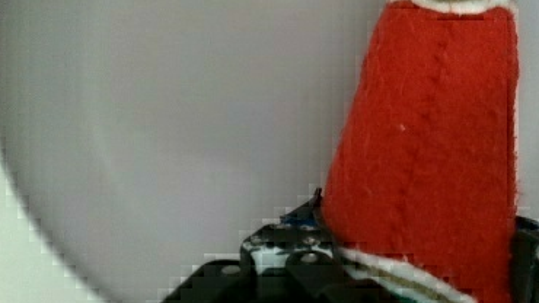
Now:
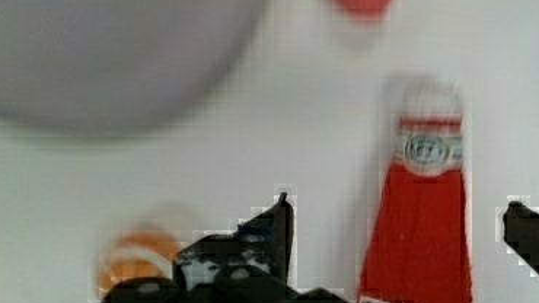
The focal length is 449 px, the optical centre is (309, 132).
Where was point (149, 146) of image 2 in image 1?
out of view
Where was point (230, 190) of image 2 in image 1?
out of view
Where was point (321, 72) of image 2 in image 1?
out of view
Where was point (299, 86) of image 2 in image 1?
out of view
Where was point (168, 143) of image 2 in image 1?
out of view
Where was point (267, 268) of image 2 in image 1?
on the gripper
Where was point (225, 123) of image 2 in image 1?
out of view
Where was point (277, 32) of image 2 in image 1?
out of view
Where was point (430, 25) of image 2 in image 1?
out of view
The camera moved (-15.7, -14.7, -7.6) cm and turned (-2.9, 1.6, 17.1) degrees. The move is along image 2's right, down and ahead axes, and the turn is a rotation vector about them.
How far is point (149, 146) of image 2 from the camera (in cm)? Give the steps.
In image 1: out of view, so can't triangulate
Depth by eye ≈ 26.4 cm
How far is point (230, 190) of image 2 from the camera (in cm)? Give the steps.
In image 1: out of view, so can't triangulate
Depth by eye ≈ 26.3 cm
